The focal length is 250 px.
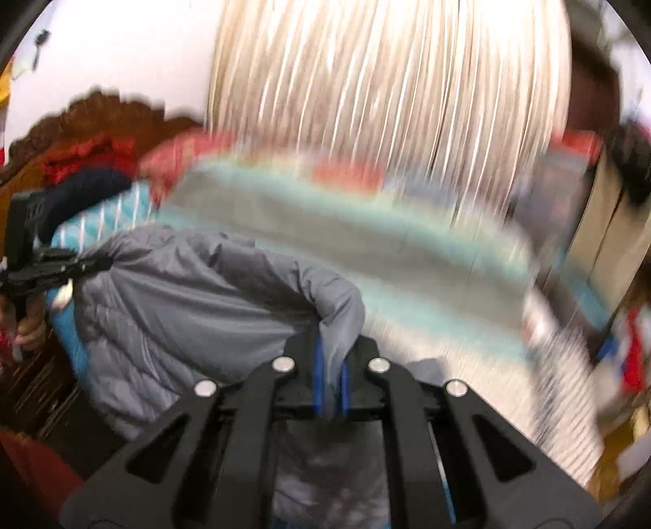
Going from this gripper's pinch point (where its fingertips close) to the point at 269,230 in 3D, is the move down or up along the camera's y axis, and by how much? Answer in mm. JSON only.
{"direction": "up", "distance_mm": 126}

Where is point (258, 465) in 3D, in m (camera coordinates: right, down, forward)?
(-0.016, 0.048, 0.042)

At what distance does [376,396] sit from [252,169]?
96.7 centimetres

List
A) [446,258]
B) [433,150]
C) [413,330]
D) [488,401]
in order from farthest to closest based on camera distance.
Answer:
[433,150] > [446,258] > [413,330] > [488,401]

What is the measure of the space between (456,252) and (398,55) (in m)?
1.090

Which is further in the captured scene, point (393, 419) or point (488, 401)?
point (488, 401)

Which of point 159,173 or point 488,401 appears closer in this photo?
point 488,401

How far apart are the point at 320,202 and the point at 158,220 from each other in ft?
2.159

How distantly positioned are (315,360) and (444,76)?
1454 millimetres

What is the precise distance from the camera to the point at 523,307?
22.99 inches

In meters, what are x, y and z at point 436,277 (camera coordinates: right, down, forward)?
(0.325, 0.056, 0.690)

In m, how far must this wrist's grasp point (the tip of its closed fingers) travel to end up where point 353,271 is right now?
0.572

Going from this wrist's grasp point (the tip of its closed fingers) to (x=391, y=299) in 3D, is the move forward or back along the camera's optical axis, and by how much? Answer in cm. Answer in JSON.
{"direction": "forward", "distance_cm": 47.4}

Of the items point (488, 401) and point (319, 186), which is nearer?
point (488, 401)

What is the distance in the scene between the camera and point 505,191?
1.152m

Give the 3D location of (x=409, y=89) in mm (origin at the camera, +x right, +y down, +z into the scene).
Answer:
(440, -902, 1063)

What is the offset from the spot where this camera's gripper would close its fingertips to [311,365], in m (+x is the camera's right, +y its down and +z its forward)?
(-0.006, 0.001, -0.046)

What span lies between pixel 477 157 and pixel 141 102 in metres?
1.900

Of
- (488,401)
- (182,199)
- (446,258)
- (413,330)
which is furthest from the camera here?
(182,199)

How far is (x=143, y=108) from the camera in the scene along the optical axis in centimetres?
91.3

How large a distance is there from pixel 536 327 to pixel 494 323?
16.8 centimetres

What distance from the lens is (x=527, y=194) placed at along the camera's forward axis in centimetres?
101.3

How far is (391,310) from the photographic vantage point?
0.572m

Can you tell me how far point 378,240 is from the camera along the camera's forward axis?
2.386 ft

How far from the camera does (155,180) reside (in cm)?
88.1

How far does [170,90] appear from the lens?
1080 millimetres

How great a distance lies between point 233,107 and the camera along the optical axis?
1.408 m
